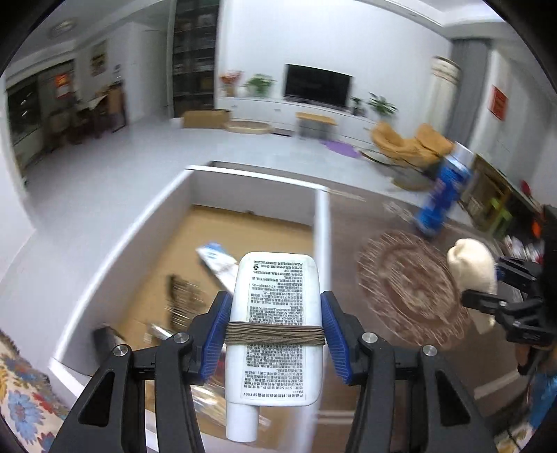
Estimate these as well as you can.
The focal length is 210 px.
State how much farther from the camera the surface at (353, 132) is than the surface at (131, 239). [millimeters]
Around 2056 mm

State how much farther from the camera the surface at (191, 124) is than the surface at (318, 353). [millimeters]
Around 2370 mm

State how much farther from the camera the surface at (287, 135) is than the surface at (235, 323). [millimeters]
Around 2380 mm

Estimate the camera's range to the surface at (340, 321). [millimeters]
Around 87 mm

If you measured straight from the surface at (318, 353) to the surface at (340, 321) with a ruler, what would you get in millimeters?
Around 20 mm

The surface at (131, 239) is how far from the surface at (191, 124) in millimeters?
Around 2829 mm

